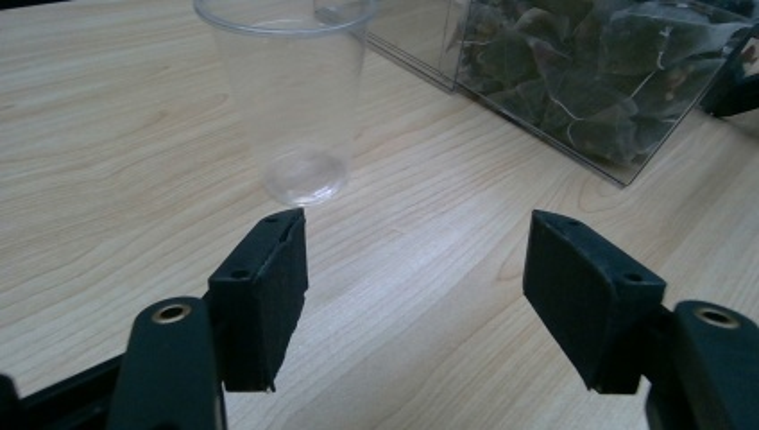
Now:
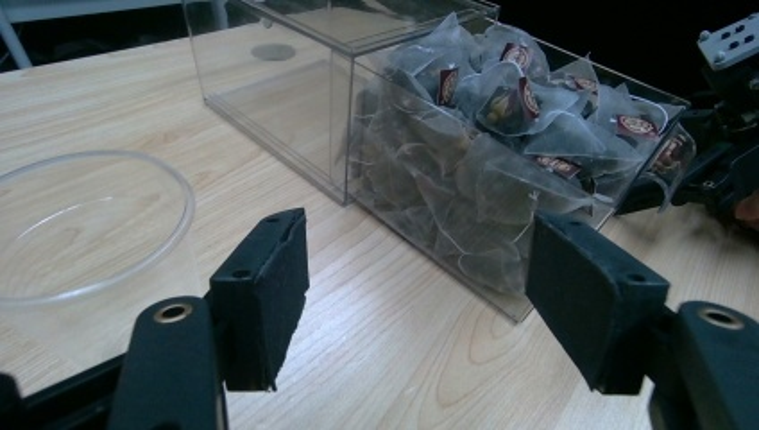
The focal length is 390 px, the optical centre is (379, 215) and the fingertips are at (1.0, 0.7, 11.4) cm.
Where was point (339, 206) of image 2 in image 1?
[445, 94]
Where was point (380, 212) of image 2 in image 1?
[487, 95]
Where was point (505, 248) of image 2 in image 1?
[622, 105]
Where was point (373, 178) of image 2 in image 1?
[485, 60]
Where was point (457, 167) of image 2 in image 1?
[580, 24]
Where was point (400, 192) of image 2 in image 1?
[513, 68]
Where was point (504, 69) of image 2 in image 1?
out of view
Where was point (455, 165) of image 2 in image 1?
[579, 23]
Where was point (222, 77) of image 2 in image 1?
out of view
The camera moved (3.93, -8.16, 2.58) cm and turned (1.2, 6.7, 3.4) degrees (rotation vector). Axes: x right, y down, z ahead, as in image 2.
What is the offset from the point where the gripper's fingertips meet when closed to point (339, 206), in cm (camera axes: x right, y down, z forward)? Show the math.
In image 1: (445, 94)
Lens distortion: small
Without the rotation = (445, 94) rotated by (-1.2, -6.7, -3.4) degrees = (392, 102)
Parallax in y = 102 - 206 = -104 px
Pixels from centre = 102 - 215 = -113 px
Depth = (focal length * move down - pixels from centre * move ahead) / parallax = (390 * (-8.16) - (-113) * 2.58) / (-104) = (-3182.4 - (-291.54)) / (-104) = -2890.86 / (-104) = 27.8 cm
Right of the camera = (x - centre x) * depth / focal length = (339 - 379) * 27.8 / 390 = -2.9 cm
Down from the camera = (y - centre y) * depth / focal length = (206 - 215) * 27.8 / 390 = -0.6 cm
From the fingertips = (right, down, depth) - fingertips = (-2.9, -0.6, 27.8) - (1.0, 0.7, 11.4) = (-3.9, -1.3, 16.4) cm
Between the fingers? no
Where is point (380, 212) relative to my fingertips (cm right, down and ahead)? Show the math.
In image 1: (487, 95)
Lens distortion: small
Without the rotation = (487, 95) rotated by (-1.2, -6.7, -3.4) degrees = (432, 102)
Parallax in y = 102 - 212 = -110 px
Pixels from centre = 102 - 215 = -113 px
Depth = (focal length * move down - pixels from centre * move ahead) / parallax = (390 * (-8.16) - (-113) * 2.58) / (-110) = (-3182.4 - (-291.54)) / (-110) = -2890.86 / (-110) = 26.3 cm
Right of the camera = (x - centre x) * depth / focal length = (380 - 379) * 26.3 / 390 = 0.1 cm
Down from the camera = (y - centre y) * depth / focal length = (212 - 215) * 26.3 / 390 = -0.2 cm
From the fingertips = (right, down, depth) - fingertips = (0.1, -0.2, 26.3) - (1.0, 0.7, 11.4) = (-0.9, -0.9, 14.9) cm
Between the fingers? no
